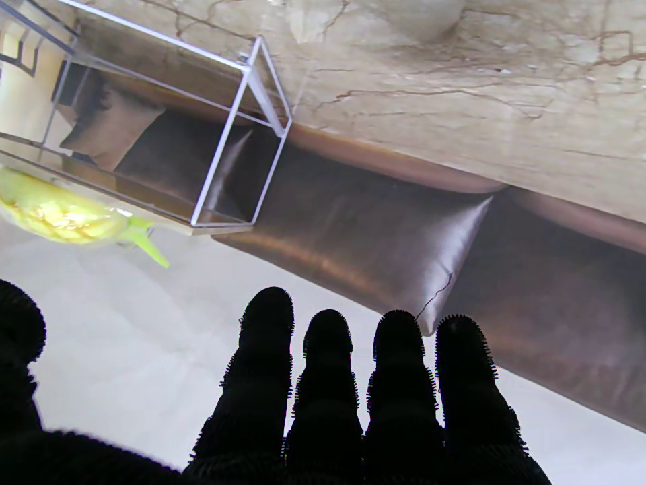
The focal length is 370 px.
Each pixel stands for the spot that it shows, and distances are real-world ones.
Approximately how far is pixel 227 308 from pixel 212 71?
32.5 centimetres

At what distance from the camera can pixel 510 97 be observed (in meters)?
0.259

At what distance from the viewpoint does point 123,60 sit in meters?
0.602

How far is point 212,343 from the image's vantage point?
545 millimetres

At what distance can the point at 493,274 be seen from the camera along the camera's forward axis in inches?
17.79

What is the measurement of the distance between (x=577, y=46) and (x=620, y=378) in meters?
0.375

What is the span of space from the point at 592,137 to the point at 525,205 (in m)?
0.198

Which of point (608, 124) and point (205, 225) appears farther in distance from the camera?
point (205, 225)

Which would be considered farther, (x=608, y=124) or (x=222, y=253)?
(x=222, y=253)

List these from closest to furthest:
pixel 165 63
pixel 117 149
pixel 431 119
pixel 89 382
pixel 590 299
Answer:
pixel 431 119 < pixel 590 299 < pixel 165 63 < pixel 89 382 < pixel 117 149

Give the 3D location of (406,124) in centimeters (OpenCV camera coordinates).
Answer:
(9.0, -12.5, 39.7)

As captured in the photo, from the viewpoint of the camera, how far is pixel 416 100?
33.0 centimetres

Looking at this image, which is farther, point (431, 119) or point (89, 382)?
point (89, 382)

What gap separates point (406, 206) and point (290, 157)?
0.654 ft

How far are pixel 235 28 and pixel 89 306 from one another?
56.2cm

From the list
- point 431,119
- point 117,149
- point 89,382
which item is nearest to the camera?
point 431,119

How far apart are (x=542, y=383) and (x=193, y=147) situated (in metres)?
0.627

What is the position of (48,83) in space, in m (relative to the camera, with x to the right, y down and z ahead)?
(-0.628, -0.363, 0.856)

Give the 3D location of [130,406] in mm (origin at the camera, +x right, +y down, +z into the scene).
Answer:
(-304, 259, 575)

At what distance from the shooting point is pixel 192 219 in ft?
1.082

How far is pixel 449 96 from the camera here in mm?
295

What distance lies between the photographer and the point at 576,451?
380mm

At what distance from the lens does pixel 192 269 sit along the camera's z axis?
0.591 metres
